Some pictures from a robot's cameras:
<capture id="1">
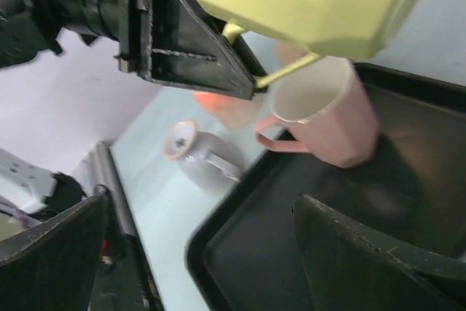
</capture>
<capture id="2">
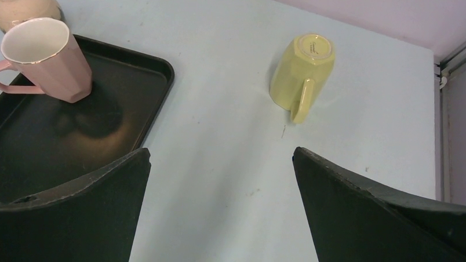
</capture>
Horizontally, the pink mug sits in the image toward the left.
